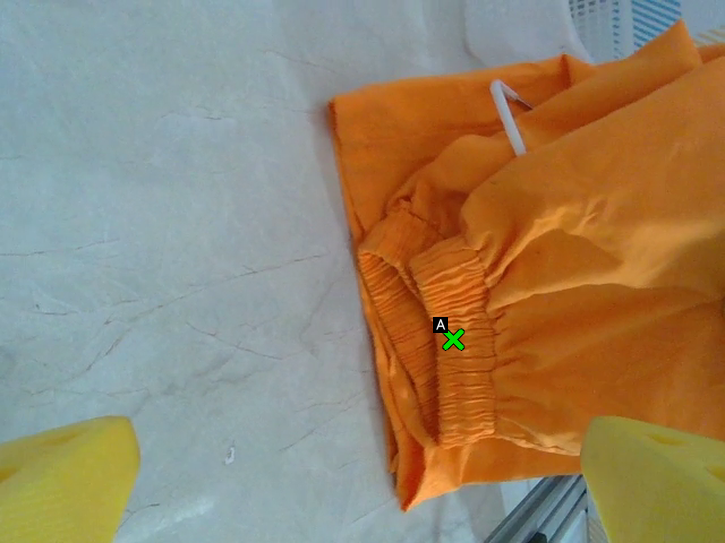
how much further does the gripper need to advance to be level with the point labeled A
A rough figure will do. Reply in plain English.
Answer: The gripper's remaining advance to be level with the point labeled A is 6 inches.
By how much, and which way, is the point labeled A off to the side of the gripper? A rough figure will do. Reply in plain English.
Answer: Compared with the fingertips, the point labeled A sits off to the side by 2 inches to the right.
